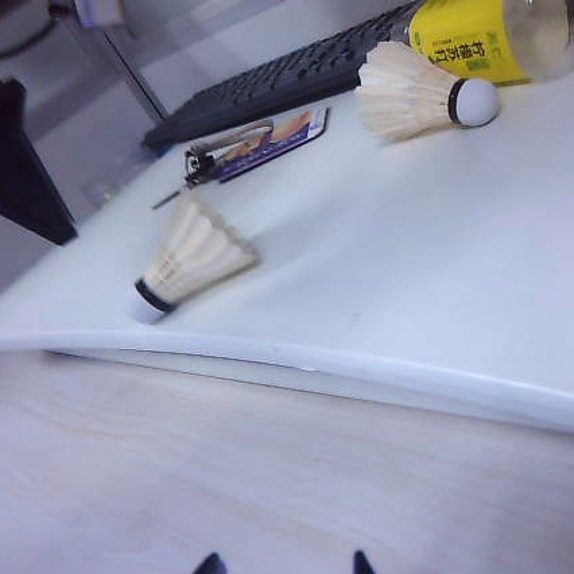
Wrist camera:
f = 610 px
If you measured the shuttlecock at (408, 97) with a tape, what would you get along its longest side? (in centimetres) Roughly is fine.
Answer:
8
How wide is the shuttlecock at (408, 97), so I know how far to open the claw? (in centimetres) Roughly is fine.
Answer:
5
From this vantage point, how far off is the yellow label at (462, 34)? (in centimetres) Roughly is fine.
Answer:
39
